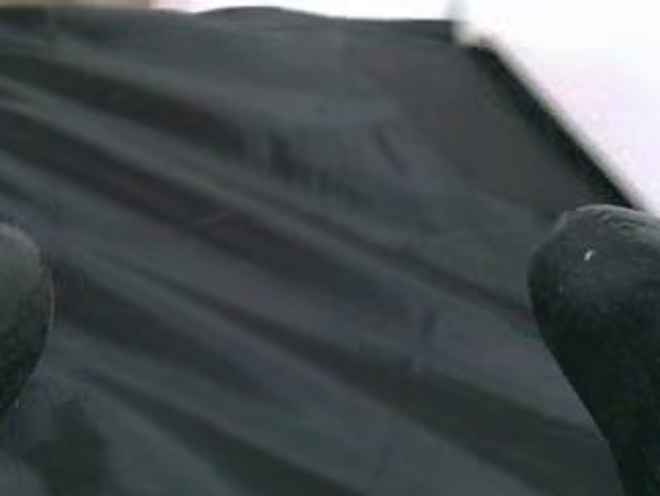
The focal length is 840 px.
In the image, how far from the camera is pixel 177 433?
0.797 feet

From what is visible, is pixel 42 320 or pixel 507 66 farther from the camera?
pixel 507 66

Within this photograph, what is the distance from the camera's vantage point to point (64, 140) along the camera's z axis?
1.230 ft

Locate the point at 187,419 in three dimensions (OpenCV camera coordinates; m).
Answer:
(-0.043, 0.051, 0.249)

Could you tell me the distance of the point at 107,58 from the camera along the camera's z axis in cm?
45.7

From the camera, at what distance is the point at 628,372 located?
86 millimetres

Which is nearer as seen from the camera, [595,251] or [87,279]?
[595,251]

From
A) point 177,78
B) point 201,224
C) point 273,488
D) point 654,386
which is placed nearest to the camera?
point 654,386

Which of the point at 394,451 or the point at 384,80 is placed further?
the point at 384,80

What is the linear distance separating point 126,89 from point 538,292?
1.188 ft

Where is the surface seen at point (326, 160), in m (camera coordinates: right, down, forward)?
(-0.003, -0.042, 0.403)

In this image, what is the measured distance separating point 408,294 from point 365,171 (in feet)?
0.313

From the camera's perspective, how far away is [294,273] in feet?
1.057

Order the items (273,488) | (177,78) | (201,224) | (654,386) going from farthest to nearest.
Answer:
(177,78) > (201,224) > (273,488) > (654,386)

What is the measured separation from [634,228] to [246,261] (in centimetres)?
24.2

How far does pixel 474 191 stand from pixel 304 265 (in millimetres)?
118

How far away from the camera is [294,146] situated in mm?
408

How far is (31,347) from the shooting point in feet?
0.307

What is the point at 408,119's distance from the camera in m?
0.465

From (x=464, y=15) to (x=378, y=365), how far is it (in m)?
0.429

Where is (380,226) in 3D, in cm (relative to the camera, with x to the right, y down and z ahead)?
(2.0, -0.9, 36.3)

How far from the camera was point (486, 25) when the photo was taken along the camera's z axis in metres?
0.624

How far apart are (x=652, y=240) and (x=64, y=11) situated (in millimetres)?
481
